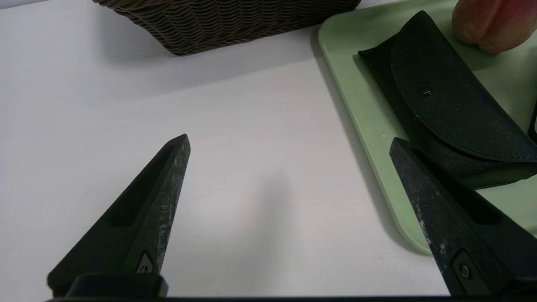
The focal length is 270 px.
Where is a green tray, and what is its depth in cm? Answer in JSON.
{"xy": [355, 30], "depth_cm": 30.9}
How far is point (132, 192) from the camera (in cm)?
8.2
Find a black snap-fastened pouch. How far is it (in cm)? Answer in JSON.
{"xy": [457, 124], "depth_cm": 21.3}
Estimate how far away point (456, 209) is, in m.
0.078
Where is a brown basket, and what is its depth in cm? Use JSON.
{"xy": [194, 25], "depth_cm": 26.9}
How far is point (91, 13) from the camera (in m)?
0.363
